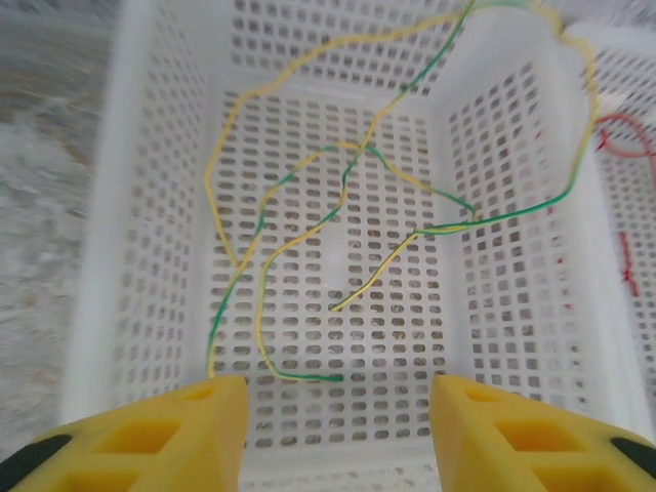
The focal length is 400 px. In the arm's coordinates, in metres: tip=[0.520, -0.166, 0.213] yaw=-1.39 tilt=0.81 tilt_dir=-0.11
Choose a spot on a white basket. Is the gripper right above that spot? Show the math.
White basket: at (514, 304)
Where the gripper would land: (260, 386)
Offset right in the image ≈ 0.152 m
Offset up in the image ≈ 0.049 m
Image right, in the arm's axes = (cos(yaw), sin(yaw)) = (cos(-1.39), sin(-1.39)) = (0.180, -0.984)
Image up, in the arm's axes = (-sin(yaw), cos(yaw)) = (0.984, 0.180)
Move = offset right × image right + offset up × image up = 0.152 × (0.180, -0.984) + 0.049 × (0.984, 0.180) = (0.076, -0.141) m
New position = tip + move = (0.520, -0.166) + (0.076, -0.141) = (0.596, -0.307) m
Distance to move = √(0.076² + (-0.141)²) = 0.160 m
Lined up (within 0.02 m)? 0.160 ≥ 0.02, so no
